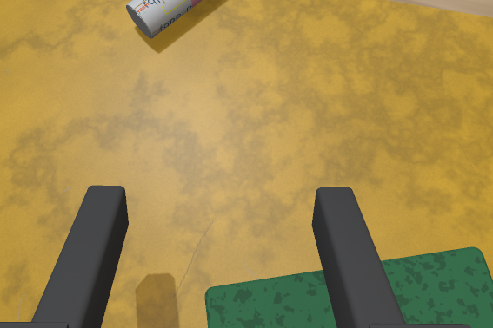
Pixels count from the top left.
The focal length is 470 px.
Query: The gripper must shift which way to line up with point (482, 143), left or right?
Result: Right
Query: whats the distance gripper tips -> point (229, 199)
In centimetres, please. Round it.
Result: Roughly 4 cm
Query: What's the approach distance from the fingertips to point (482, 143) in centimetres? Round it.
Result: Roughly 5 cm
